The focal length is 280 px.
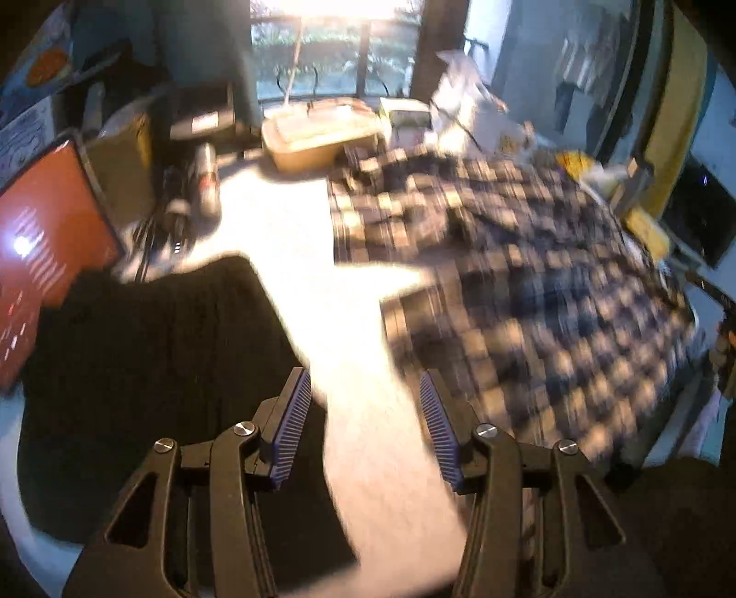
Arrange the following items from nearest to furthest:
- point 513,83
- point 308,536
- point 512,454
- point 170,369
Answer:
1. point 512,454
2. point 308,536
3. point 170,369
4. point 513,83

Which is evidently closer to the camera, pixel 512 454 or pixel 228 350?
pixel 512 454

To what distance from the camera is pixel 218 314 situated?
218 millimetres

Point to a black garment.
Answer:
(138, 368)

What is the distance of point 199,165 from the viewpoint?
269 millimetres

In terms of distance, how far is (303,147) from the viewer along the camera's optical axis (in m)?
0.335

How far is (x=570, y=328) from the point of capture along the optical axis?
0.233 meters

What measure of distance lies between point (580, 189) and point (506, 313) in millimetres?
424

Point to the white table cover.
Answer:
[322,258]

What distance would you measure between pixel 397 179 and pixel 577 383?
1.083 feet

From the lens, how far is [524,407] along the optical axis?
18.3 cm

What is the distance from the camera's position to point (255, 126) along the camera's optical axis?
35.5 centimetres

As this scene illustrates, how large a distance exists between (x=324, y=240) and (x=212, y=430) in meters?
0.216

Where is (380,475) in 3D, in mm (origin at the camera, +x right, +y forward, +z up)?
(10, 169, -118)

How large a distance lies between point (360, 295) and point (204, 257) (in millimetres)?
172

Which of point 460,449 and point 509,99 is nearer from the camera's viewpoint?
point 460,449

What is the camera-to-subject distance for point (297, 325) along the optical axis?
23.1cm

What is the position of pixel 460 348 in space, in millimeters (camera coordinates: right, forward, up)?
(73, 206, -34)

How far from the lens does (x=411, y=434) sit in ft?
0.618

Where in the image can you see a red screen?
(42,230)

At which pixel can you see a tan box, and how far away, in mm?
[313, 138], 348 mm
